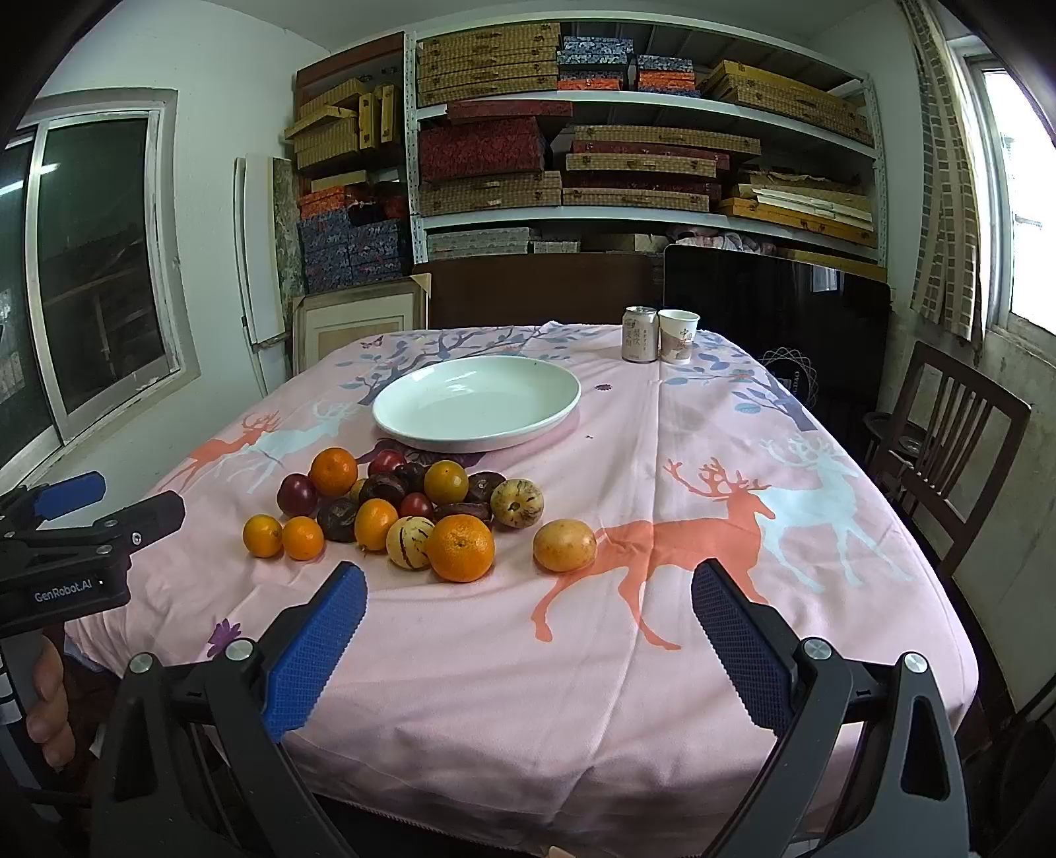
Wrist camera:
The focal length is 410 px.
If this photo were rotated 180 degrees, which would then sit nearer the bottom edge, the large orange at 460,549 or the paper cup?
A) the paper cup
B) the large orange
A
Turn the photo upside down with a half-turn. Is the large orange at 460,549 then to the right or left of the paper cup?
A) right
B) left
A
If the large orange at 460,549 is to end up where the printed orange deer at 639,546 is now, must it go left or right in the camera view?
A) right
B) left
A
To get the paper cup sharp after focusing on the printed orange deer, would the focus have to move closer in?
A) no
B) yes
A
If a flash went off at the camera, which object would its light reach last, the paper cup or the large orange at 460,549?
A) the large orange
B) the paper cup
B
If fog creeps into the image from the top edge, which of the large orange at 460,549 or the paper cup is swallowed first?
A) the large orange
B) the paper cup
B
